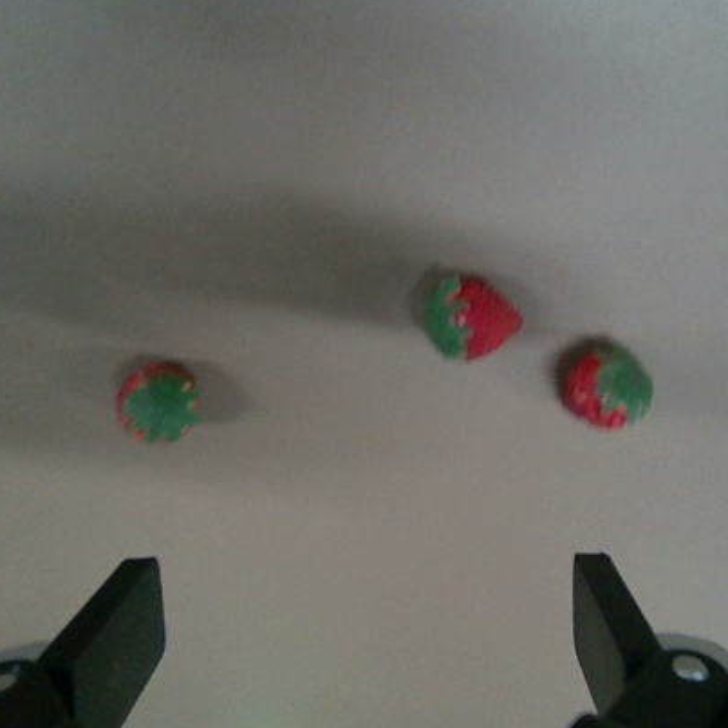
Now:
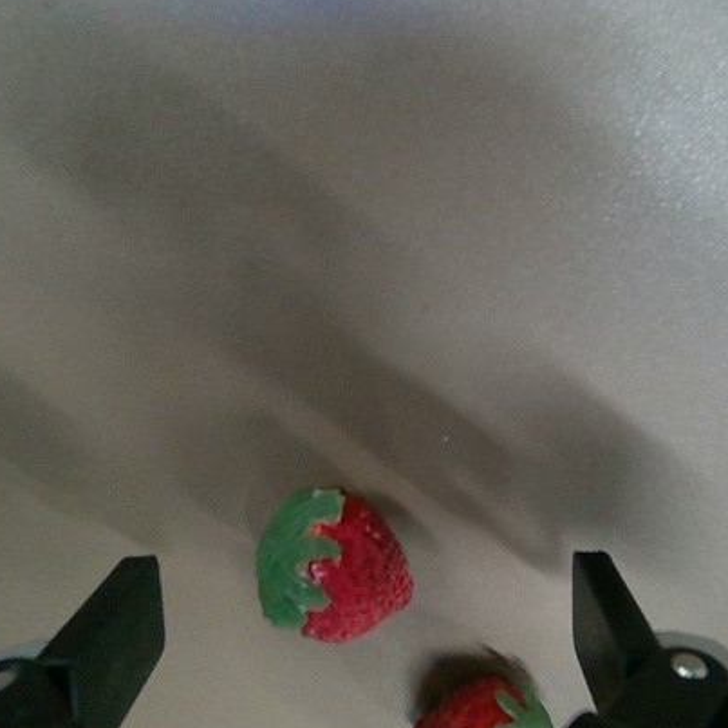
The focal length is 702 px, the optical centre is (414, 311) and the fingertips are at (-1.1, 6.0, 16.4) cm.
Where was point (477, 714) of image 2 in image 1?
[590, 369]
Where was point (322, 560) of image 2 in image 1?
[461, 313]
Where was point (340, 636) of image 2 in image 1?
[493, 354]
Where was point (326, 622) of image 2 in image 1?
[481, 349]
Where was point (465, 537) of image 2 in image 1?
[546, 279]
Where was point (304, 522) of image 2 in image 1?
[446, 302]
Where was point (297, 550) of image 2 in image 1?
[446, 312]
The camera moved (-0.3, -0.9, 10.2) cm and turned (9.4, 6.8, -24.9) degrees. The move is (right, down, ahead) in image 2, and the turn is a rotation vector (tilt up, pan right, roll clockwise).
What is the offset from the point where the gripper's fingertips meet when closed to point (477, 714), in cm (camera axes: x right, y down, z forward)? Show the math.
Match in image 1: (590, 369)
Lens distortion: small
With the camera's turn undone = (590, 369) rotated by (-9.4, -6.8, 24.9) degrees = (445, 535)
Shift in y = 535 − 714 = -179 px
Pixels from centre = 535 − 311 = 224 px
Depth = (focal length × move down − pixels from centre × move ahead) ÷ shift = (702 × (-0.9) − 224 × 10.2) ÷ (-179) = (-631.8 − 2284.8) ÷ (-179) = -2916.6 ÷ (-179) = 16.3 cm
Right of the camera = (x − centre x) × depth ÷ focal length = (477 − 414) × 16.3 ÷ 702 = 1.5 cm
Down from the camera = (y − centre y) × depth ÷ focal length = (714 − 311) × 16.3 ÷ 702 = 9.4 cm
Offset = (right, down, depth) − fingertips = (1.5, 9.4, 16.3) − (-1.1, 6.0, 16.4) = (2.6, 3.4, -0.1) cm
Between the fingers? no
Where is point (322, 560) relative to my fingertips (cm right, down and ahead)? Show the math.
Match in image 1: (461, 313)
Lens distortion: small
With the camera's turn undone = (461, 313) rotated by (-9.4, -6.8, 24.9) degrees = (350, 428)
Shift in y = 428 − 560 = -132 px
Pixels from centre = 428 − 311 = 117 px
Depth = (focal length × move down − pixels from centre × move ahead) ÷ shift = (702 × (-0.9) − 117 × 10.2) ÷ (-132) = (-631.8 − 1193.4) ÷ (-132) = -1825.2 ÷ (-132) = 13.8 cm
Right of the camera = (x − centre x) × depth ÷ focal length = (322 − 414) × 13.8 ÷ 702 = -1.8 cm
Down from the camera = (y − centre y) × depth ÷ focal length = (560 − 311) × 13.8 ÷ 702 = 4.9 cm
Offset = (right, down, depth) − fingertips = (-1.8, 4.9, 13.8) − (-1.1, 6.0, 16.4) = (-0.7, -1.1, -2.6) cm
Between the fingers? maybe
